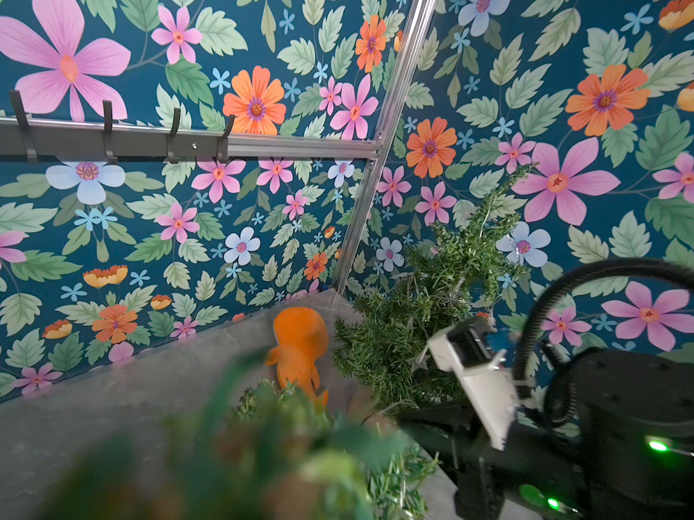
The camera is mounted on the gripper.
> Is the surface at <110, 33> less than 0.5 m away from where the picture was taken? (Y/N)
Y.
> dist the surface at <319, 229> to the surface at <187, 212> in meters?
0.34 m.
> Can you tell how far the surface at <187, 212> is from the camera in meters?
0.49 m.
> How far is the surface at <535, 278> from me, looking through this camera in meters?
0.60 m.
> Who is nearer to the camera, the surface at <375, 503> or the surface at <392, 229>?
The surface at <375, 503>.
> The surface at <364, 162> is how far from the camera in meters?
0.75 m.
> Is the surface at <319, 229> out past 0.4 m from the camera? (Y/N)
Y.
